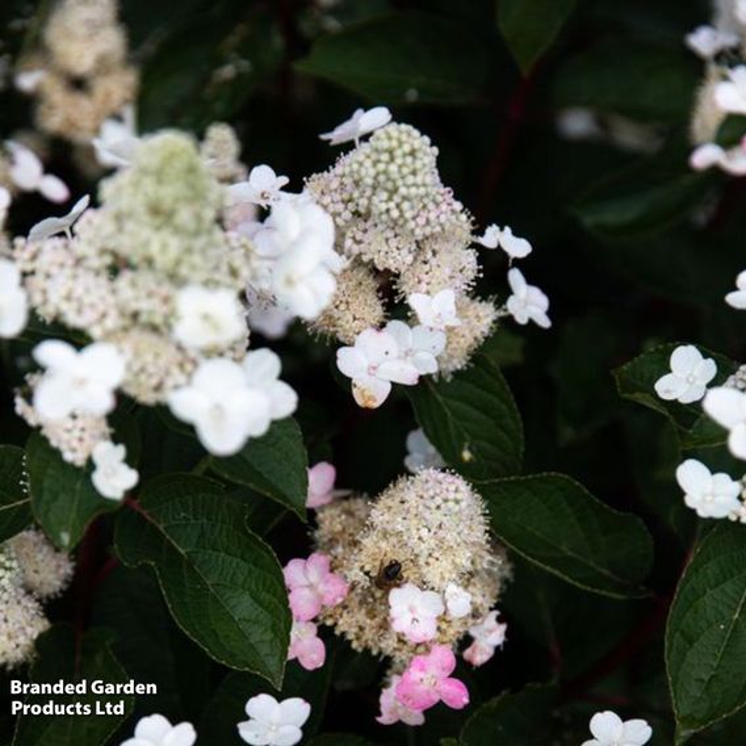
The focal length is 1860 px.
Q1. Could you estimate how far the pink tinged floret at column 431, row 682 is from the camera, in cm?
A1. 79.0

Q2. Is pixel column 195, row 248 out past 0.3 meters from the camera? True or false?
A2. true

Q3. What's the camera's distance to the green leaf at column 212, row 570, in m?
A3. 0.773

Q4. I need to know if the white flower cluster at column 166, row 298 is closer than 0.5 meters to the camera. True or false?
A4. false

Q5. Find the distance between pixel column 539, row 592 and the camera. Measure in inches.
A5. 36.4

